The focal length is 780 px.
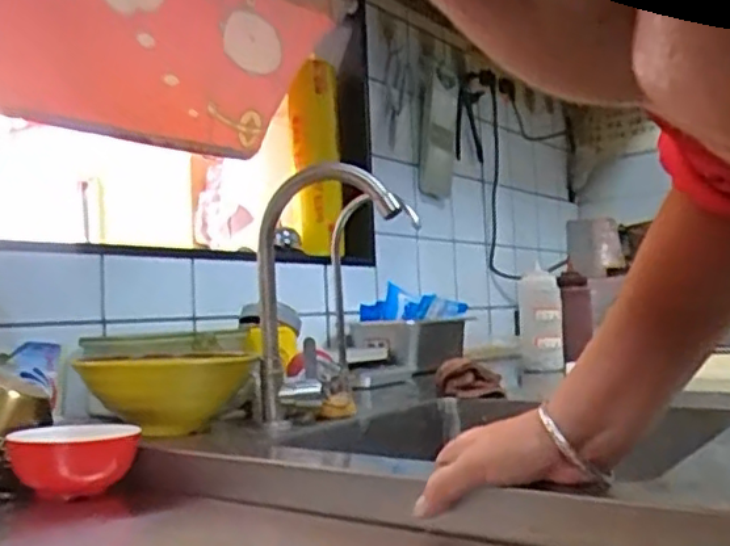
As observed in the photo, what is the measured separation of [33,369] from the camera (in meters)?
0.895

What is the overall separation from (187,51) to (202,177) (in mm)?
1583

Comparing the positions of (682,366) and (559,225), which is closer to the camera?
(682,366)

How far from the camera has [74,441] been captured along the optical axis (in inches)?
25.26

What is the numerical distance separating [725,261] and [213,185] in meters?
2.387

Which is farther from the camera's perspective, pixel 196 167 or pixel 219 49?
pixel 196 167

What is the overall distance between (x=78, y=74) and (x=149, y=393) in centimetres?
50.4

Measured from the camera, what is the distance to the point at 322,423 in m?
0.808

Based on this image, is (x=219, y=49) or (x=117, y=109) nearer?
(x=117, y=109)

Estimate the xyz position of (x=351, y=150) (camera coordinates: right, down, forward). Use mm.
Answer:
(-27, -239, 1519)

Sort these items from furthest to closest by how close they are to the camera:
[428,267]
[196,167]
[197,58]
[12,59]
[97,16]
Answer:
[196,167] → [428,267] → [197,58] → [97,16] → [12,59]

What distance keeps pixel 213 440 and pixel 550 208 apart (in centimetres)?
150.9

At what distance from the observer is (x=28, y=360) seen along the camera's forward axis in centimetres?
89.2

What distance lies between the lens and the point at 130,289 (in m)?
1.026

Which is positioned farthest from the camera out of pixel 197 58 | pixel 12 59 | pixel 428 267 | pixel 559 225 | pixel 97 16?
pixel 559 225

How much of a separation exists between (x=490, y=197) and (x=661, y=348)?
53.98 inches

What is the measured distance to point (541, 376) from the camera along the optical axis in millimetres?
1246

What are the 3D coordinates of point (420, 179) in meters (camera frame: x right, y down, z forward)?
(0.113, -0.190, 1.577)

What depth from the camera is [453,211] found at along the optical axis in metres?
1.703

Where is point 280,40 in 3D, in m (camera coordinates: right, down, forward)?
(-0.145, -0.399, 1.337)

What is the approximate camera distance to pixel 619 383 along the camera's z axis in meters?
0.487

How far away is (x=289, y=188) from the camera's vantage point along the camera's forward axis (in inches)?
31.19

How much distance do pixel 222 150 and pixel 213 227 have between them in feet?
4.716
